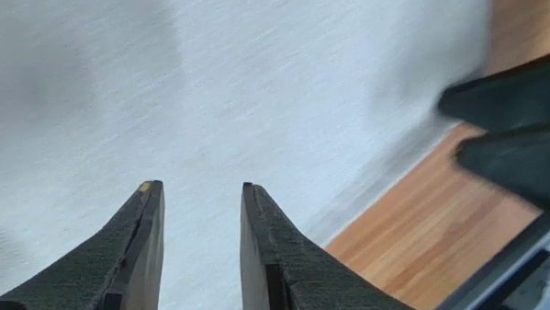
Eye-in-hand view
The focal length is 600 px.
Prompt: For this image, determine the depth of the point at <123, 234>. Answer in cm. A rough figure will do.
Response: 11 centimetres

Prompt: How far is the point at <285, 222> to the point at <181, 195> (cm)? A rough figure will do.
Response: 11 centimetres

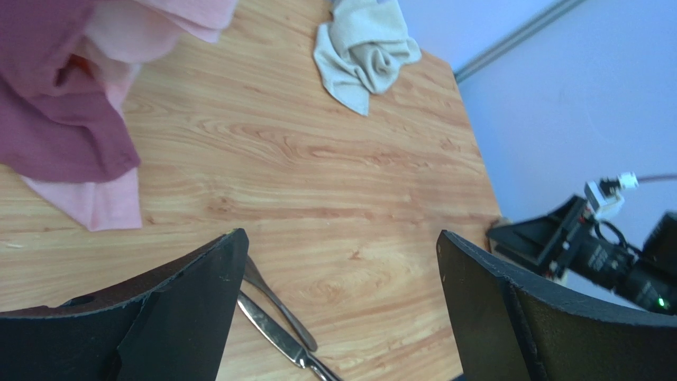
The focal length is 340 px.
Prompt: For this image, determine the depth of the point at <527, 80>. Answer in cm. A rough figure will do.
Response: 87 centimetres

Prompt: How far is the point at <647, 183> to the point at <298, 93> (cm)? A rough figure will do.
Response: 71 centimetres

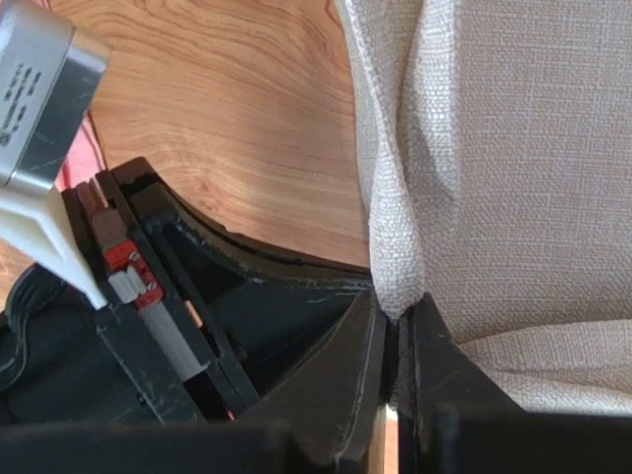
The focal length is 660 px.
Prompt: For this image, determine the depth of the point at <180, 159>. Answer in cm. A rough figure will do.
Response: 35 centimetres

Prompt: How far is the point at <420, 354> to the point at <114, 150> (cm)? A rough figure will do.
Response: 32 centimetres

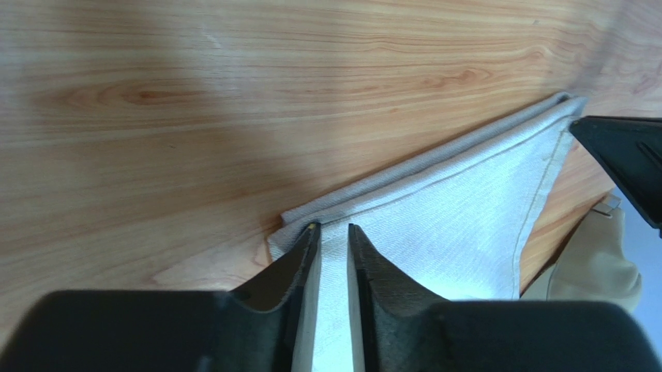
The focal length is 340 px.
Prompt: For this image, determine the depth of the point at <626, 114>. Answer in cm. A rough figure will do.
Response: 36 centimetres

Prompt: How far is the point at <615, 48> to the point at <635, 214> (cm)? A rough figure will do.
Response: 43 centimetres

